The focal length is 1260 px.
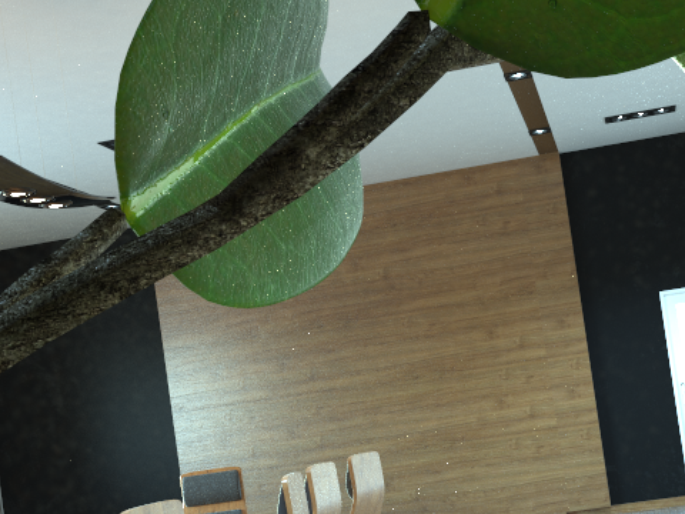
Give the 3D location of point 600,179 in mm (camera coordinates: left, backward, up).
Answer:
(-2613, -12782, 790)

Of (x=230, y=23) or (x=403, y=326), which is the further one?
(x=403, y=326)

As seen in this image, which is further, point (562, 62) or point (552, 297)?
point (552, 297)

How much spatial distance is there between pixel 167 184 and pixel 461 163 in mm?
12473

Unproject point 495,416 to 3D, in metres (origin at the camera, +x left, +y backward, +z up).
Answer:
(-1.56, -12.68, -1.61)

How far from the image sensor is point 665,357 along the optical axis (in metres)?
12.4

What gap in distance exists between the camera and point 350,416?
42.7 feet

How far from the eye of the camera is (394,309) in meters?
13.0

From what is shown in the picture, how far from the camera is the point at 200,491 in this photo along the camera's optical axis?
7627 millimetres

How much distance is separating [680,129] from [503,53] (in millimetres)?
12643

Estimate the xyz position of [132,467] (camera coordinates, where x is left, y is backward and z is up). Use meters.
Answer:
(2.25, -13.63, -2.26)

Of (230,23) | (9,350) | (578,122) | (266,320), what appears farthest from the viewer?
(266,320)

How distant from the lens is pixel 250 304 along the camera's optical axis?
0.41m

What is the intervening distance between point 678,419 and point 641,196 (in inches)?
89.5

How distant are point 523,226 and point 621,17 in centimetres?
1261

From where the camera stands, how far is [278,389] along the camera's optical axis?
43.4ft

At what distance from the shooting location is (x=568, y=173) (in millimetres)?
12862

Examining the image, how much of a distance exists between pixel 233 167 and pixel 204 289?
0.04 meters

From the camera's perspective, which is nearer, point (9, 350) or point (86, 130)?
point (9, 350)

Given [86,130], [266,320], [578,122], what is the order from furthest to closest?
[266,320], [578,122], [86,130]

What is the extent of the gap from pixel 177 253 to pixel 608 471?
41.4 ft

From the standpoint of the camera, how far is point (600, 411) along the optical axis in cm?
1254

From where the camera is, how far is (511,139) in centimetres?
1192
